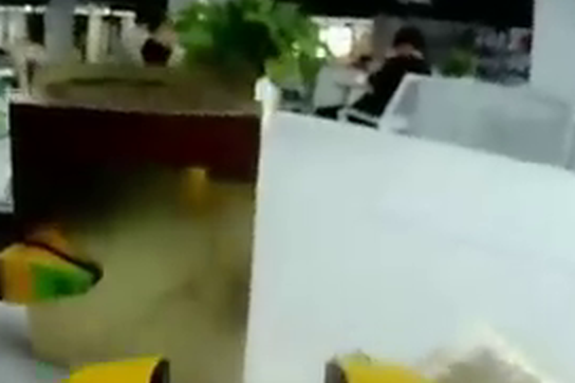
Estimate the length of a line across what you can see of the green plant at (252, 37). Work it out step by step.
Physical span ≈ 32.0 cm
Edge pixels: (184, 11), (320, 64)
Span in pixels = √((320 − 184)² + (64 − 11)²) = 146 px
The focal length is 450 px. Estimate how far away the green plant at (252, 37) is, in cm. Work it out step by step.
Depth = focal length × physical span / span in pixels = 450 × 32.0 / 146 = 98.6 cm
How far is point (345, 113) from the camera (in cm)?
290.8
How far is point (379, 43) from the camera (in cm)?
499.6
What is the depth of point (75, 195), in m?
0.205
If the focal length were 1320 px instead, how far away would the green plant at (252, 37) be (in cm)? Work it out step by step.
Depth = focal length × physical span / span in pixels = 1320 × 32.0 / 146 = 289.3 cm
